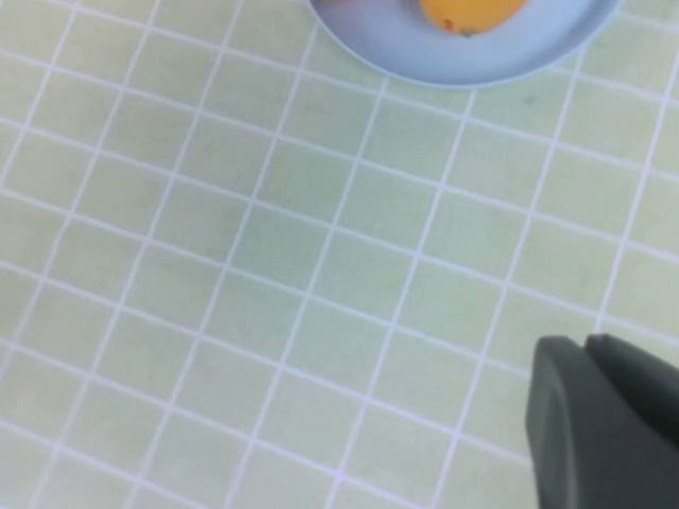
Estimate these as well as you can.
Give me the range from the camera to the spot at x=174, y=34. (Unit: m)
0.409 meters.
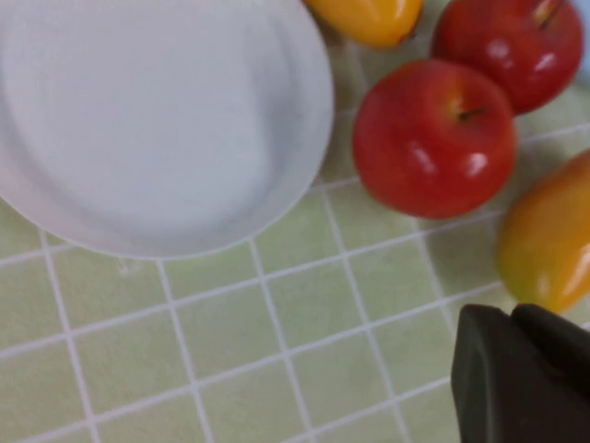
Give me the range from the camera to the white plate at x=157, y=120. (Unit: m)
0.291 meters.
